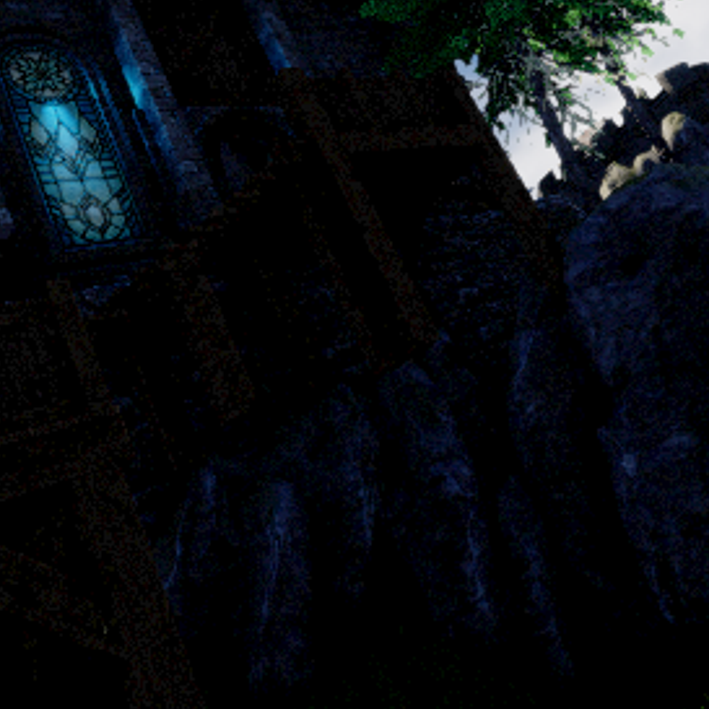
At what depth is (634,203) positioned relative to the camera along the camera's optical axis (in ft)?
36.5

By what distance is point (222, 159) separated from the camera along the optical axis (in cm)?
2541

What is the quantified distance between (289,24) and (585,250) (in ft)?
27.8

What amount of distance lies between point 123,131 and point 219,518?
6.62 metres

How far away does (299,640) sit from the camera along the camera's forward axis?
8685 millimetres

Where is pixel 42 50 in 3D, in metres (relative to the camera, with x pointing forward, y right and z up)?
(12.85, -4.88, 4.78)

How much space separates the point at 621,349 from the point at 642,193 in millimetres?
2257

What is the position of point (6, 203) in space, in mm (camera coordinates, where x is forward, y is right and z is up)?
(10927, -4441, 1982)

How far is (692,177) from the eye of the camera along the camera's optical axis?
447 inches

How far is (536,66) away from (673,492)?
7640 millimetres

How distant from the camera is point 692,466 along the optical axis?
34.8ft

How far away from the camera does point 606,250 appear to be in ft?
36.3

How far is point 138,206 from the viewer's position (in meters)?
12.5

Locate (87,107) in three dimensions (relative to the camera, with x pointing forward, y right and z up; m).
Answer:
(12.82, -4.14, 3.85)

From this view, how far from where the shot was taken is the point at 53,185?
12.0 metres

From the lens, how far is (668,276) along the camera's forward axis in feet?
35.3

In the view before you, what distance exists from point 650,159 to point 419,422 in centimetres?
924

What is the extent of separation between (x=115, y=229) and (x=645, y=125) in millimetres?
11898
